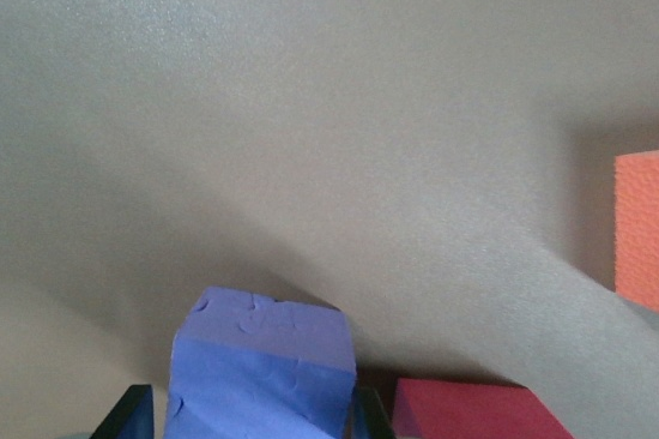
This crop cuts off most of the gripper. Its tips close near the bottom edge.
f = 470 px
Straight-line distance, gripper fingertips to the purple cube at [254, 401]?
~0.6in.
